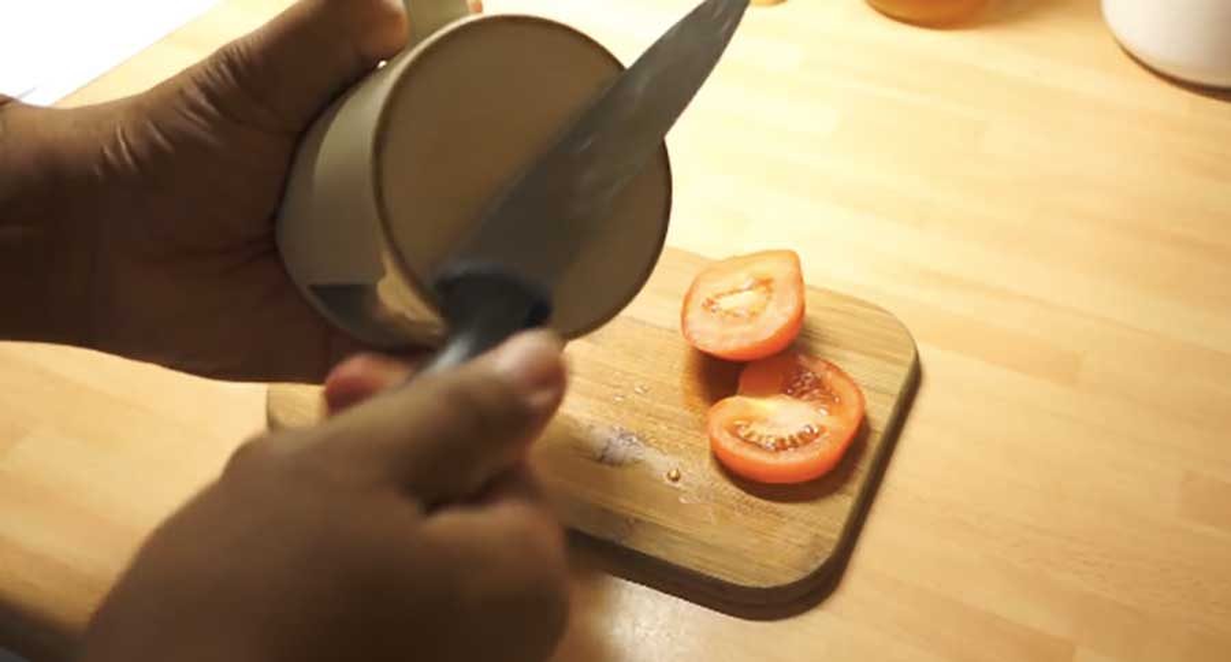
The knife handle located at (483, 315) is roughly 0.023 m across.
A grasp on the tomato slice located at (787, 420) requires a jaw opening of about 0.058 m.
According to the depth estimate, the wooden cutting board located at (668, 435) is 0.730 m from the camera.
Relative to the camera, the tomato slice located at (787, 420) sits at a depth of 0.714 m.
